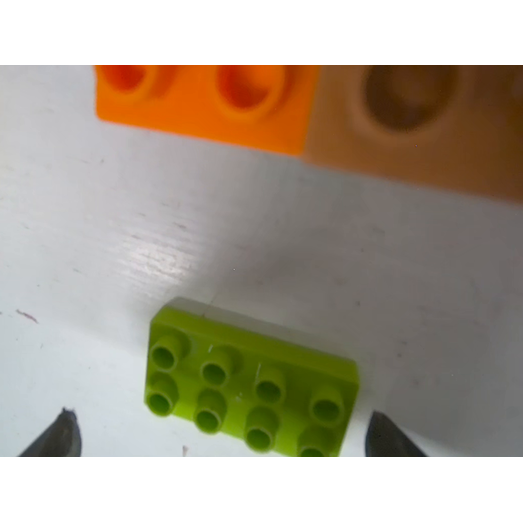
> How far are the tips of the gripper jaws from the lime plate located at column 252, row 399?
1.3 centimetres
